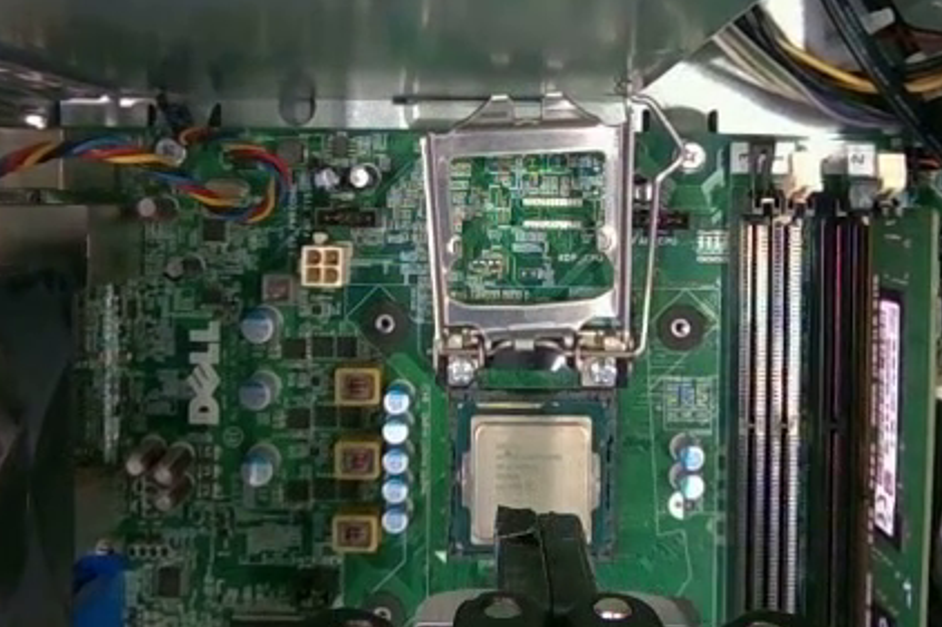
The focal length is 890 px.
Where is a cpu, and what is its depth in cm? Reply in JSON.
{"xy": [532, 478], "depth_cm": 22.0}
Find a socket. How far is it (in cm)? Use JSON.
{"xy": [532, 398], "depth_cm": 22.3}
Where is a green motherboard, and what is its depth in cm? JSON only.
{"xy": [202, 326], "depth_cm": 22.7}
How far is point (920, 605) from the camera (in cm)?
18.8
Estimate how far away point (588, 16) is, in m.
0.13
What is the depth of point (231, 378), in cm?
22.7
